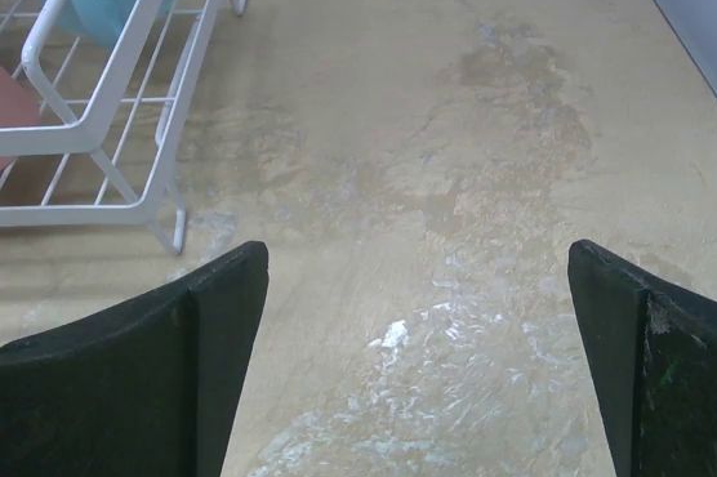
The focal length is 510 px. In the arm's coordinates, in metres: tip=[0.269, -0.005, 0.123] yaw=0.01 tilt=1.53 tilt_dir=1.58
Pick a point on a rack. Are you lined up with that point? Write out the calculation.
Rack: at (93, 123)
Where the gripper would land if lowered straight down: (418, 376)
Offset right in the image ≈ -0.128 m
Offset up in the image ≈ 0.064 m
Image right, in the arm's axes = (cos(yaw), sin(yaw)) = (cos(0.01), sin(0.01)) = (1.000, 0.010)
Image up, in the arm's axes = (-sin(yaw), cos(yaw)) = (-0.010, 1.000)
Move = offset right × image right + offset up × image up = -0.128 × (1.000, 0.010) + 0.064 × (-0.010, 1.000) = (-0.129, 0.063) m
Target = tip + move = (0.269, -0.005) + (-0.129, 0.063) = (0.140, 0.058) m
Length of the move = √((-0.129)² + 0.063²) = 0.144 m
Lined up (within 0.02 m)? 0.144 ≥ 0.02, so no
